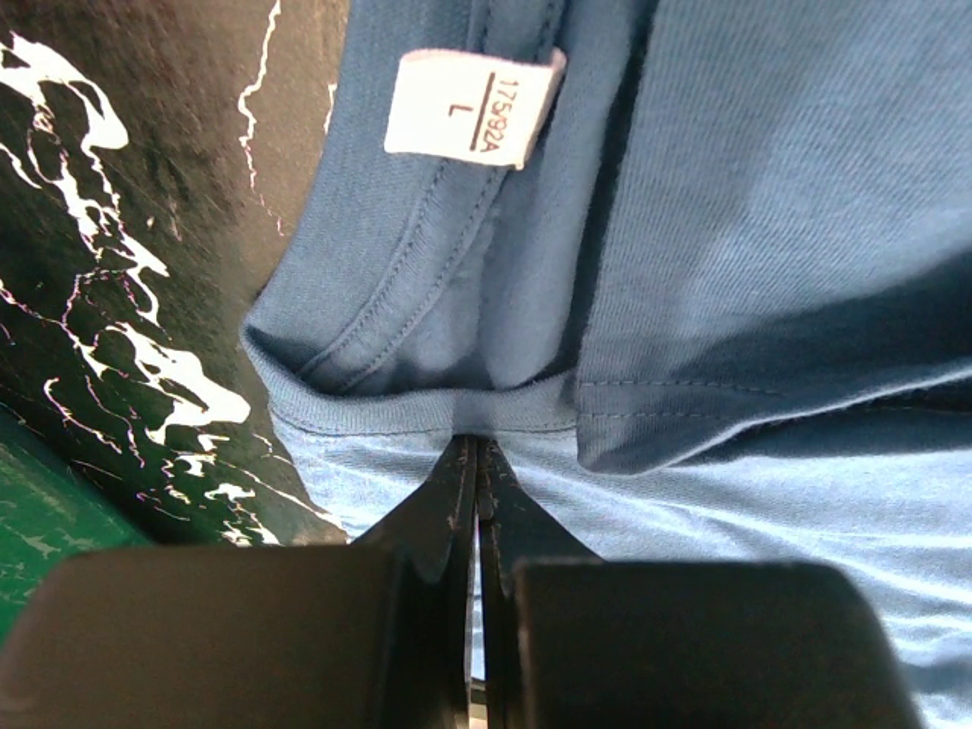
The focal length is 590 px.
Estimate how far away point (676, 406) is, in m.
0.11
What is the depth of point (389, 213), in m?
0.09
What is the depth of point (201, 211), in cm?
10.1
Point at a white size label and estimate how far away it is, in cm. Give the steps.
Position in the image: (471, 107)
Endpoints: (395, 90), (548, 110)
Size in the image = sqrt((548 - 395)^2 + (110 - 90)^2) = 154 px
Actual size ≈ 2.0 cm
Distance from the camera = focal length * actual size / size in the image = 590 * 2.0 / 154 = 7.7 cm
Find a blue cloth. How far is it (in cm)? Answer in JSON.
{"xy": [700, 318], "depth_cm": 10.0}
